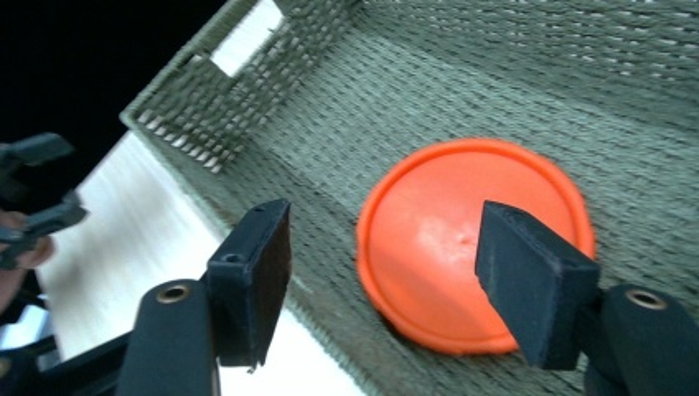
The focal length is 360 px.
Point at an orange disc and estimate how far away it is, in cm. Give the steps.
Location: (417, 226)
Edge pixels: (396, 326), (539, 155)
Apparent span = sqrt((539 - 396)**2 + (326 - 155)**2) = 223 px
Physical span ~ 14.6 cm
Distance = focal length * physical span / apparent span = 360 * 14.6 / 223 = 23.6 cm
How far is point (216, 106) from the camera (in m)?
0.341
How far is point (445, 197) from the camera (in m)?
0.258
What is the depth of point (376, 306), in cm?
24.1
